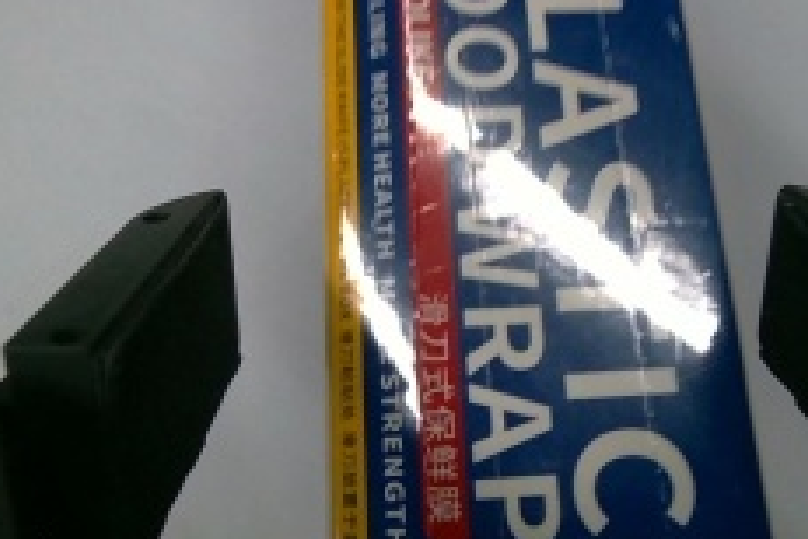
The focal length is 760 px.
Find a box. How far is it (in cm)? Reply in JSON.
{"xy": [547, 477], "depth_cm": 8.9}
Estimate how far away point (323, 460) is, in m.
0.145
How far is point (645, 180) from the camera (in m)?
0.100
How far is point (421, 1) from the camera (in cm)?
10.7
